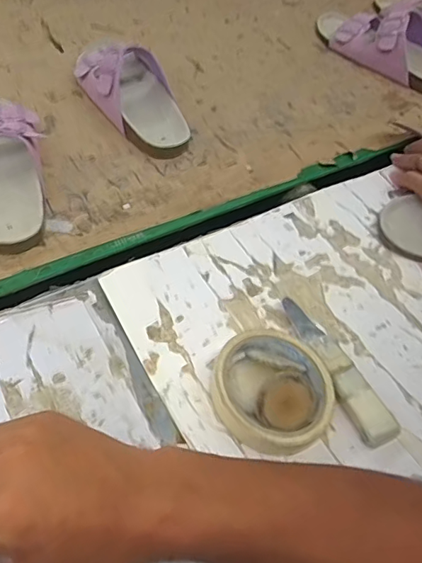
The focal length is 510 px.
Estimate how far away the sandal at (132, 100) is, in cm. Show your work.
Opposite edges: (90, 47), (182, 152)
True span ≈ 17.5 cm
Span in the image = √((182 − 90)² + (152 − 47)²) = 140 px
Depth = focal length × true span ÷ span in the image = 510 × 17.5 ÷ 140 = 63.8 cm
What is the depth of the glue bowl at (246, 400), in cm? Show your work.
Opposite edges: (272, 330), (272, 456)
True span ≈ 9.9 cm
Span in the image = 456 − 330 = 126 px
Depth = focal length × true span ÷ span in the image = 510 × 9.9 ÷ 126 = 40.1 cm
